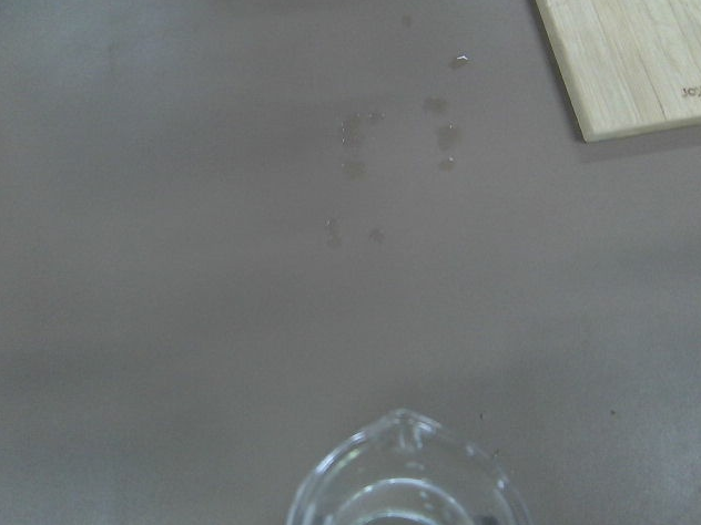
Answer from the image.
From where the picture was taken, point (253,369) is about 40.4 centimetres away.
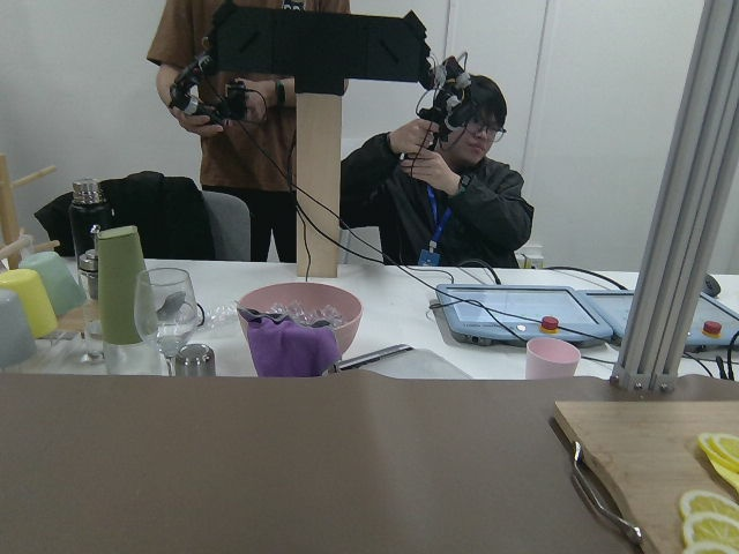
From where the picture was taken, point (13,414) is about 53.7 centimetres away.
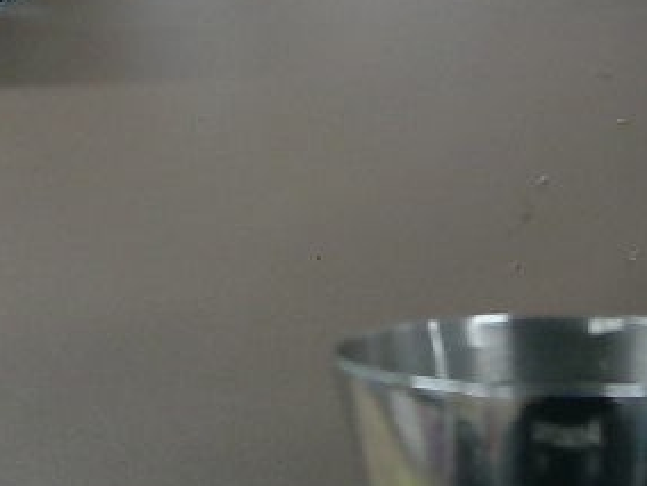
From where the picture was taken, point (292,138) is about 59.6 centimetres away.
